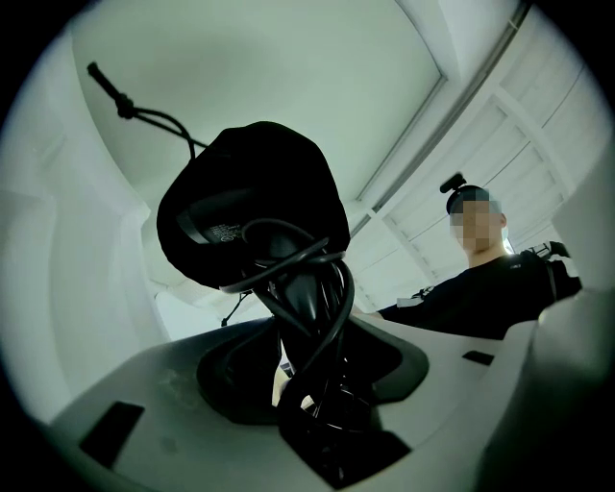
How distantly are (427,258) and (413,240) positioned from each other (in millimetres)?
309

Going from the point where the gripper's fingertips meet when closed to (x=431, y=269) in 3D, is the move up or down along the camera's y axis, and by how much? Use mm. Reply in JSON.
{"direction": "down", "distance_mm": 285}

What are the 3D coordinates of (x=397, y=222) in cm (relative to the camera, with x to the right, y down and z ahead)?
(119.0, -30.6, 175.4)

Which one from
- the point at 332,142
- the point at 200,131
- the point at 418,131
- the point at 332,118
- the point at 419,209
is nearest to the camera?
the point at 200,131

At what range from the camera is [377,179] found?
1.425 meters

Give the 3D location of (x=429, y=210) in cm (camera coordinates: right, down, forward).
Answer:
(138.7, -39.5, 136.4)

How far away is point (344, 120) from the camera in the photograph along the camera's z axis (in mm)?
573

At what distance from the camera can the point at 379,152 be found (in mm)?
1039

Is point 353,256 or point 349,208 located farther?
point 353,256

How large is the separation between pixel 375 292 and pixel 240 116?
318.3 cm

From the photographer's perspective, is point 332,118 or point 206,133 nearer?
point 206,133

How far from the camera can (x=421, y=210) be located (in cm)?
143.5

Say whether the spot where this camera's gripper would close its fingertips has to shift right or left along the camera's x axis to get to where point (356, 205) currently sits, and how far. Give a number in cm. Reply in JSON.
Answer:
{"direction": "right", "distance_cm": 58.5}

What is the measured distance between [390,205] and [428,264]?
3.333 ft

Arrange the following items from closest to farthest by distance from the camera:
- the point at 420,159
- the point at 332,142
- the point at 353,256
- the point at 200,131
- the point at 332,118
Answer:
1. the point at 200,131
2. the point at 332,118
3. the point at 332,142
4. the point at 420,159
5. the point at 353,256

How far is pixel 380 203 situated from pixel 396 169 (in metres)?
0.544

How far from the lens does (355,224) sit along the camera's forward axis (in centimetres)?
206.9

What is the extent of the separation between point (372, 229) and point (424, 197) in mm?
848

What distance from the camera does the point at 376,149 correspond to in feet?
3.213

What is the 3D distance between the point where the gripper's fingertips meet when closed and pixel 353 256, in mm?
2771

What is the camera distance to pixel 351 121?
23.64 inches

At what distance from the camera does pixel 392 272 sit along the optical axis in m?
2.181

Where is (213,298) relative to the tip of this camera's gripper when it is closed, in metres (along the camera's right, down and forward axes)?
(-0.743, 0.361, 0.865)

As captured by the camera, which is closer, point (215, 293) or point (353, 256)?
point (215, 293)

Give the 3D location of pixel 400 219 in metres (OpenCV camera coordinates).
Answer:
(1.204, -0.337, 1.704)

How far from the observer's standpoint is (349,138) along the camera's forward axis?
2.362ft

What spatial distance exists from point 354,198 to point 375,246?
0.965 metres
